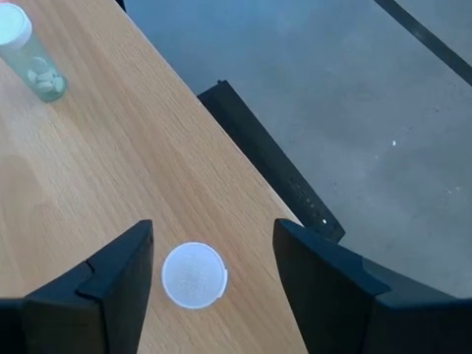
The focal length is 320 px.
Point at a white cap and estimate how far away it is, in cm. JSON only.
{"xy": [194, 268], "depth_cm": 13.0}
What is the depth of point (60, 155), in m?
0.21
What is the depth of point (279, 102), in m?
1.29
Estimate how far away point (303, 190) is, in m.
0.76
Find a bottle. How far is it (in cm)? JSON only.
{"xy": [6, 33], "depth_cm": 16.2}
